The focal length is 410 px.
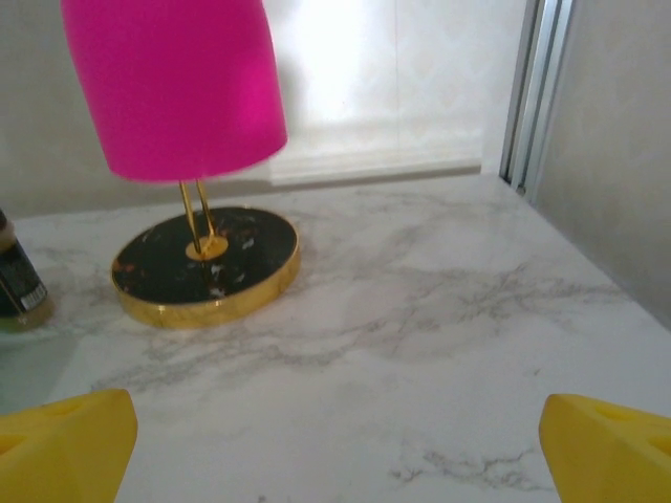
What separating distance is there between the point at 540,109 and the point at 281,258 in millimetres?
342

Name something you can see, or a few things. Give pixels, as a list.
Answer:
- pink glass [173, 85]

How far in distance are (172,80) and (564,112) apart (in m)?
0.420

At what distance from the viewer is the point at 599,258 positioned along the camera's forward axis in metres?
0.396

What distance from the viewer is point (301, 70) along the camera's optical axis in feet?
1.455

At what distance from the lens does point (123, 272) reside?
32.3cm

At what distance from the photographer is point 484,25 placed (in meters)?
0.434

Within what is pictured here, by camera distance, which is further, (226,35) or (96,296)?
(96,296)

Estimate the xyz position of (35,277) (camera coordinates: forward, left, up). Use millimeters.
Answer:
(305, 224, -17)

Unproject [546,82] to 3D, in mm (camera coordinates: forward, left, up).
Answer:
(438, -227, 185)

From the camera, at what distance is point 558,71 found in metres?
0.426

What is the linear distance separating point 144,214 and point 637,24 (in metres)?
0.491

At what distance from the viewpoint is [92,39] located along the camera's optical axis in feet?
0.487

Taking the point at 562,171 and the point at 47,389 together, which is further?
the point at 562,171

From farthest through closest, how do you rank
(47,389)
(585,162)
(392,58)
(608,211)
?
(392,58), (585,162), (608,211), (47,389)

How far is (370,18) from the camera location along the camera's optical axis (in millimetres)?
420

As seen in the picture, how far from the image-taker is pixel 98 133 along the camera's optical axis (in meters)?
0.170

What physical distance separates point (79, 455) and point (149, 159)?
0.118 metres
